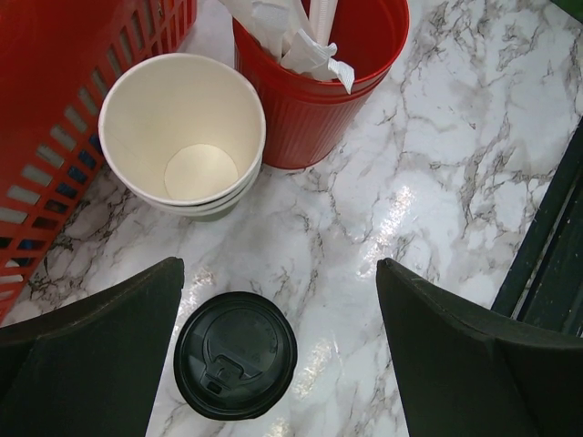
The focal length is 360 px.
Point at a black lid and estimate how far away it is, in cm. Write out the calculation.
Pixel: (235, 352)
Edge pixels: (174, 356), (296, 356)
Size in pixels = 296 - 174 = 122 px
Real size: about 9.3 cm
Depth = focal length * real size / size in pixels = 360 * 9.3 / 122 = 27.4 cm
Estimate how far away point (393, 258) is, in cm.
35.0
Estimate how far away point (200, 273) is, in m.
0.32
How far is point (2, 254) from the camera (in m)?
0.23
